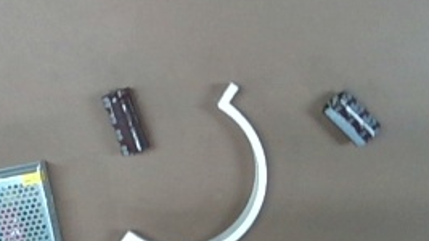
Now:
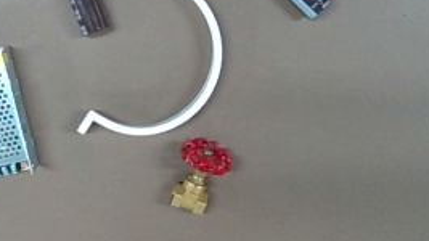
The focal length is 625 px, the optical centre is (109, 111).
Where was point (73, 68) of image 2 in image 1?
[110, 186]
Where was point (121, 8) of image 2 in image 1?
[163, 128]
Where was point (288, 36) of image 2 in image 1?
[334, 160]
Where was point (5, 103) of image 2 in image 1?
[41, 223]
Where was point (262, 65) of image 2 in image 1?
[307, 189]
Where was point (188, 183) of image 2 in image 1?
out of view
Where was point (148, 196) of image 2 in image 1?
out of view
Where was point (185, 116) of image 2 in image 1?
out of view
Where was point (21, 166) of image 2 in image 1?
out of view
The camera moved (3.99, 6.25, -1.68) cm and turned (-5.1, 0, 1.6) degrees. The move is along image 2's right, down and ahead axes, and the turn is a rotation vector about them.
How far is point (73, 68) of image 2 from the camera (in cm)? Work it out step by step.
Match in image 1: (110, 186)
Lens distortion: small
With the camera's turn undone = (110, 186) rotated by (5.1, 0, -1.6) degrees = (111, 130)
Parallax in y = 130 − 68 = 62 px
Pixels from centre = 130 − 111 = 19 px
Depth = (focal length × move down − pixels from centre × move ahead) / parallax = (625 × 6.25 − 19 × (-1.68)) / 62 = (3906.25 − (-31.92)) / 62 = 3938.17 / 62 = 63.5 cm
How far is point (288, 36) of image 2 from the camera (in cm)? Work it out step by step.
Match in image 1: (334, 160)
Lens distortion: small
With the camera's turn undone = (334, 160) rotated by (5.1, 0, -1.6) degrees = (334, 98)
Parallax in y = 98 − 36 = 62 px
Pixels from centre = 98 − 111 = -13 px
Depth = (focal length × move down − pixels from centre × move ahead) / parallax = (625 × 6.25 − (-13) × (-1.68)) / 62 = (3906.25 − 21.84) / 62 = 3884.41 / 62 = 62.7 cm
